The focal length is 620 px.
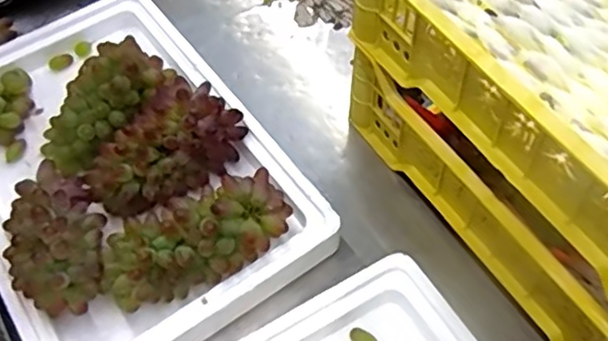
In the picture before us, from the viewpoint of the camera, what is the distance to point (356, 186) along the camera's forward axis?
0.692m

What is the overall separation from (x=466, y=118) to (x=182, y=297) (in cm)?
30.1

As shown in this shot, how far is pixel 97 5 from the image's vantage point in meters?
0.788

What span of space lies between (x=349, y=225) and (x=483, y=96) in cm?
22.8

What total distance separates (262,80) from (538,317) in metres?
0.419

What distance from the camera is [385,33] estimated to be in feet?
1.987

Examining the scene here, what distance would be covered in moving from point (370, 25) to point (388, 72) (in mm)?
49

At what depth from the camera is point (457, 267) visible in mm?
632

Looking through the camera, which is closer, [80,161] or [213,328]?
[213,328]

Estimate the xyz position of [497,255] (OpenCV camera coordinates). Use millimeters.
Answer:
(184, 81, 594)

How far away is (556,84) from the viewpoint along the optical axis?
524 millimetres

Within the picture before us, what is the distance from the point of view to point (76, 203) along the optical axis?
23.15 inches

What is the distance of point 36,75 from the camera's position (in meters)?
0.774

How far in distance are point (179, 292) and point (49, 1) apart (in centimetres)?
53.1

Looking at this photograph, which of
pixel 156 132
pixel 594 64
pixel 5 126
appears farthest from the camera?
pixel 5 126

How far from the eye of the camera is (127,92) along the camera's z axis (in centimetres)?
64.2

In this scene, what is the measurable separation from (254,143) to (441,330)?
27.3cm

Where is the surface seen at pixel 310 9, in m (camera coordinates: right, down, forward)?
(0.009, -0.218, 0.846)

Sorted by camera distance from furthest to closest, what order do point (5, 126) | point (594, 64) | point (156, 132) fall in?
1. point (5, 126)
2. point (156, 132)
3. point (594, 64)

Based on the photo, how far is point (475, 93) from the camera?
1.675 ft

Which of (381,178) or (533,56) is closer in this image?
(533,56)

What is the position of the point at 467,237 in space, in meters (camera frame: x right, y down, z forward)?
(0.164, 0.067, 0.624)
